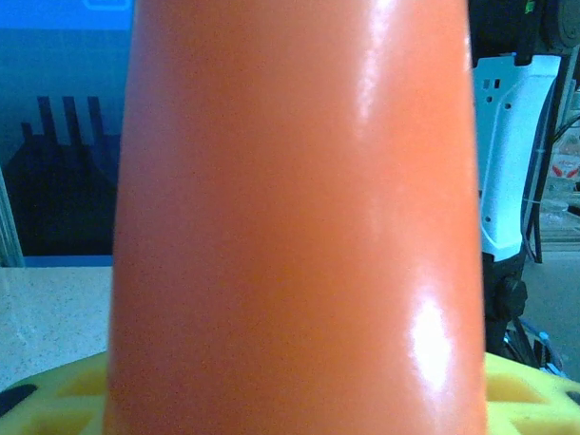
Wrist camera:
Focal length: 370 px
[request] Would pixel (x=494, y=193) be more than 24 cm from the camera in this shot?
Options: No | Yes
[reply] Yes
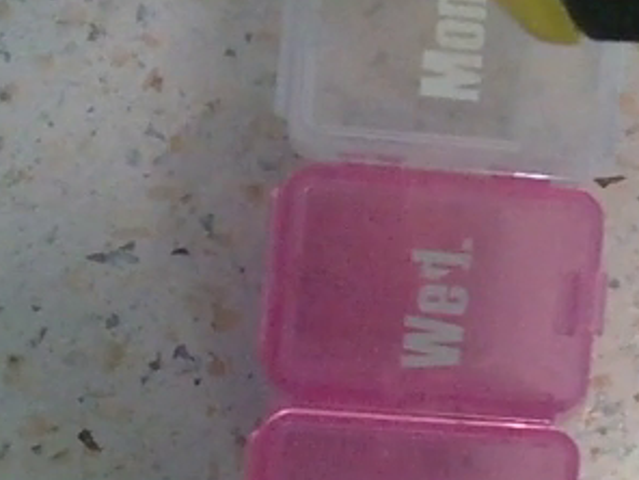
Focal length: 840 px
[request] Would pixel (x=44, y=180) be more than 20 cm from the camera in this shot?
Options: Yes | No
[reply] No
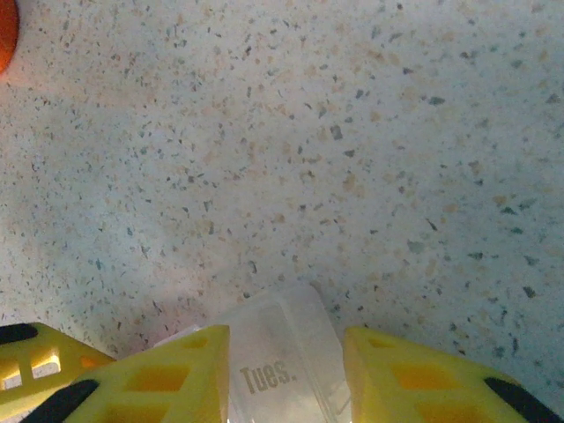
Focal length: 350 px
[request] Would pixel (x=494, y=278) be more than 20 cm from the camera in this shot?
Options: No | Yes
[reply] No
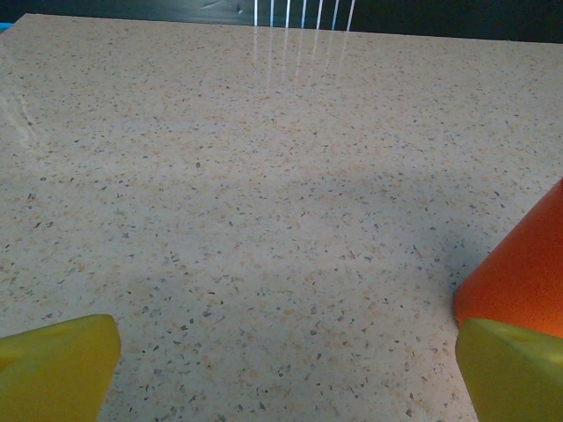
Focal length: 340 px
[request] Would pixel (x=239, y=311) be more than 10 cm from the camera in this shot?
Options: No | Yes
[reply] Yes
